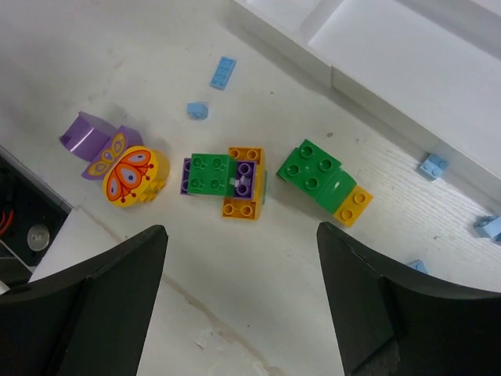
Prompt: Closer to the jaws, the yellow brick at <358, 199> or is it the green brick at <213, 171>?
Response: The green brick

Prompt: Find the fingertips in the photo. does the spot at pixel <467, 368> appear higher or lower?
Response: Lower

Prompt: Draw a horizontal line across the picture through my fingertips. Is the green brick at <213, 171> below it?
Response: No

